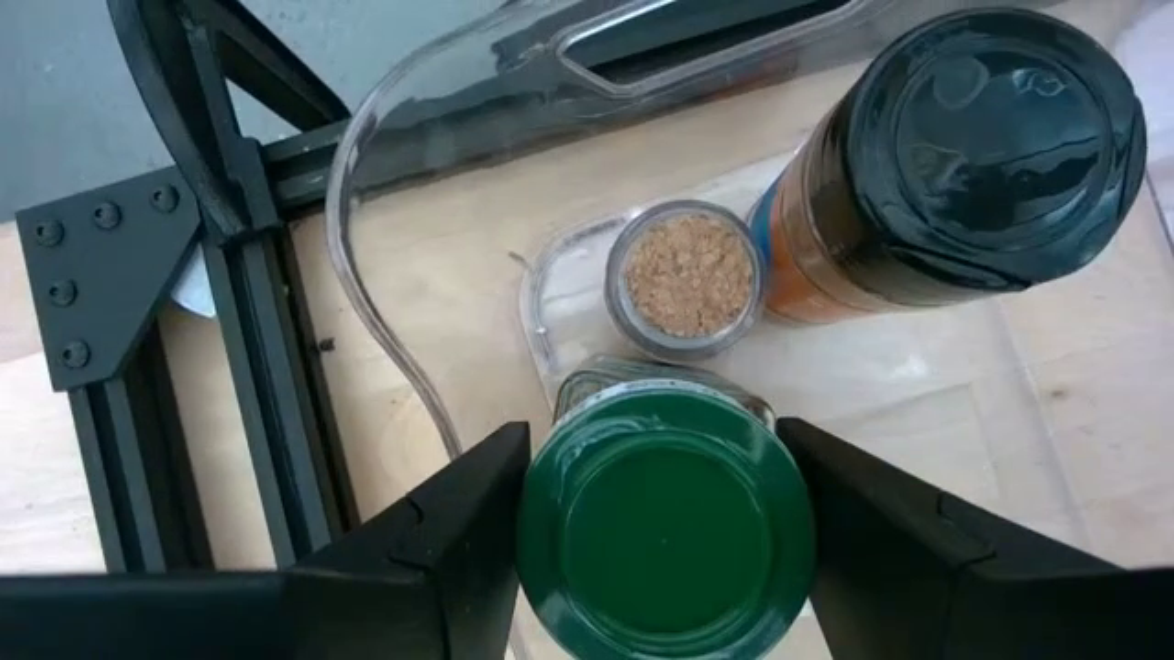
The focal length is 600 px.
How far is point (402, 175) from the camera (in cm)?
20.0
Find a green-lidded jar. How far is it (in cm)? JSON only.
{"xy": [666, 530], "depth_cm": 8.0}
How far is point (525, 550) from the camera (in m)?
0.083
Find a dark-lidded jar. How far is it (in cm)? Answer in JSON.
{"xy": [951, 195], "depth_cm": 8.4}
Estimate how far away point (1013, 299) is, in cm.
18.5
